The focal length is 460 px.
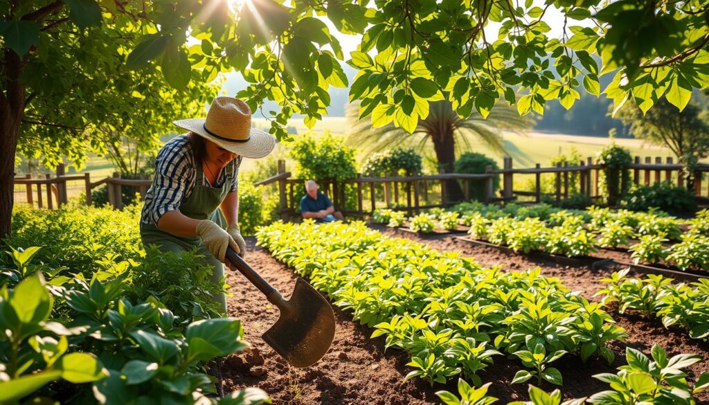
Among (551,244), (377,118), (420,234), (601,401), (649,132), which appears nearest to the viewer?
(601,401)

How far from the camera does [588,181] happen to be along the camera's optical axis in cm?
1373

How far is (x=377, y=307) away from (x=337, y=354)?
419mm

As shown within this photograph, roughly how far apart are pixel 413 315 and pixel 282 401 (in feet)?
3.76

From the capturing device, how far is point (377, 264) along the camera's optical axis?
4328mm

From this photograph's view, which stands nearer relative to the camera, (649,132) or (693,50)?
(693,50)

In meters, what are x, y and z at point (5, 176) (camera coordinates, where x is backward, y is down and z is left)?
(-3.42, -0.20, 2.62)

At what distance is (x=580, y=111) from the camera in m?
72.3

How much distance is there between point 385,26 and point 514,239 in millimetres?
4863

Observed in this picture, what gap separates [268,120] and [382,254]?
207cm

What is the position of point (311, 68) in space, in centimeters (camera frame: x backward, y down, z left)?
(-166, -49, 15)

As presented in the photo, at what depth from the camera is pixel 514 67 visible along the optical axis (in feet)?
7.14

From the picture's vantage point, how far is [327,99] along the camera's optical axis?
219 centimetres

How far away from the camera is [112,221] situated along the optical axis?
5.07 m

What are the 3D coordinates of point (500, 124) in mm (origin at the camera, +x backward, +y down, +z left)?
(-17531, -2977, -5595)

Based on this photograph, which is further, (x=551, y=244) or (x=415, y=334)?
(x=551, y=244)

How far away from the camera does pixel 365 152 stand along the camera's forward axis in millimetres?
18312

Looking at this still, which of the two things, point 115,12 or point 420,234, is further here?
point 420,234

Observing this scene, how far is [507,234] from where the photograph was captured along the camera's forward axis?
6195 millimetres

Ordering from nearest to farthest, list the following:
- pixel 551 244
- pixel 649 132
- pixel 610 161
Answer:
pixel 551 244 < pixel 610 161 < pixel 649 132

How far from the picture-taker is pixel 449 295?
3.04 m

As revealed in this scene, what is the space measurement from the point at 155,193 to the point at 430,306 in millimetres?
1857

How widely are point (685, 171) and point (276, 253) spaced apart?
10.9m
